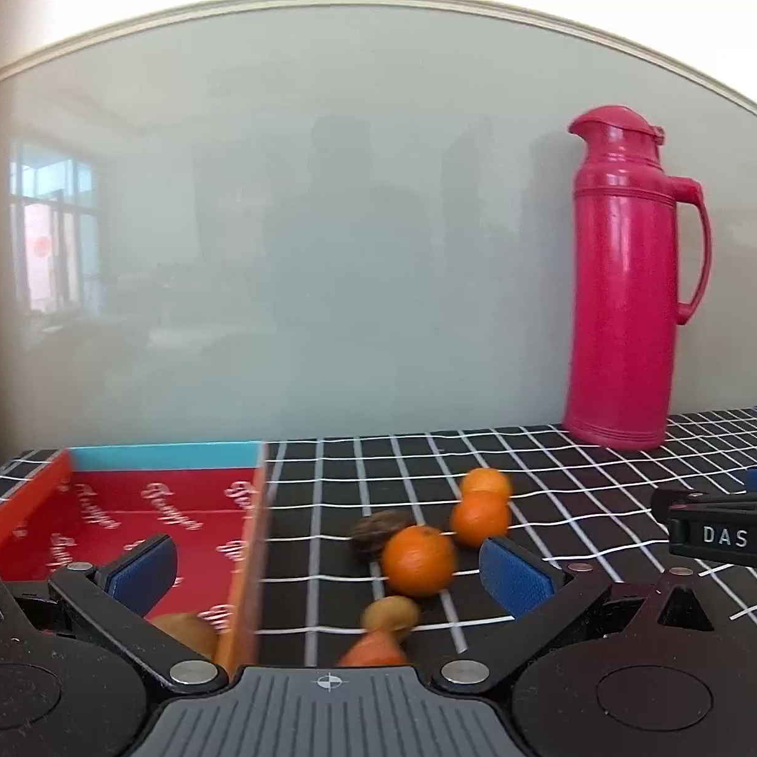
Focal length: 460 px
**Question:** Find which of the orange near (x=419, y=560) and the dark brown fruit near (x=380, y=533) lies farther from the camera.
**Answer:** dark brown fruit

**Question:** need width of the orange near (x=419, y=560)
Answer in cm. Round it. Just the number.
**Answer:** 4

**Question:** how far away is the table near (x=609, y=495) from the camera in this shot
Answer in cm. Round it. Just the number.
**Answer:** 35

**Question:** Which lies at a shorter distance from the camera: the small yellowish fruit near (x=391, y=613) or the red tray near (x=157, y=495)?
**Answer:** small yellowish fruit

